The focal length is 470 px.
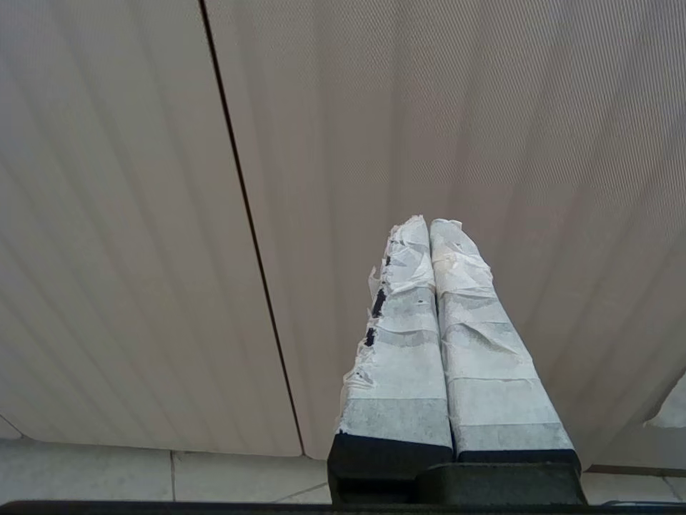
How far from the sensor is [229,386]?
1.805 feet

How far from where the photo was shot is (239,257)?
0.40 metres

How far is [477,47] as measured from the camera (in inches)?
10.20

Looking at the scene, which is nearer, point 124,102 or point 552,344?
point 124,102

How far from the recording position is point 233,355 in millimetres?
502

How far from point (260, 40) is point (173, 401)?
1.529ft

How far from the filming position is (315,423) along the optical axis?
599mm

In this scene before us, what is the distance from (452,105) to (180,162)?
190 mm

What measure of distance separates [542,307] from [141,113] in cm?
35.2

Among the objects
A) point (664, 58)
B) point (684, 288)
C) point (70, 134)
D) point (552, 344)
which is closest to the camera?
point (664, 58)

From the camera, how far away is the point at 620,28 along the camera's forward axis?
9.56 inches

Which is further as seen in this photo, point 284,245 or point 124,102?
point 284,245

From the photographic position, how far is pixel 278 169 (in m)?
0.33

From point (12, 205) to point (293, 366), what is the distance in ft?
0.93

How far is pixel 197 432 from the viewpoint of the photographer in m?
0.65

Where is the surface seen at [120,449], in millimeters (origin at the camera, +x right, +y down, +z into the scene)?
(-345, 300, 755)

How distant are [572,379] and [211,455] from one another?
1.813 feet

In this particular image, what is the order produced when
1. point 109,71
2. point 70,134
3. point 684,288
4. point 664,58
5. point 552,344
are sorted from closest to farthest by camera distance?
point 664,58
point 109,71
point 70,134
point 684,288
point 552,344

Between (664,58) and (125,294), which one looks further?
(125,294)

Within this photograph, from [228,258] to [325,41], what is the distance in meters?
0.20

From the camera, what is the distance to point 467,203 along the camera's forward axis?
33.5 centimetres

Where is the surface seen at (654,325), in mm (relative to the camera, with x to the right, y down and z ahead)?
(296, 65, 409)

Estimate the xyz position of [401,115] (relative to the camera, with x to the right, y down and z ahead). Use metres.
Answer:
(0.039, -0.091, 0.293)
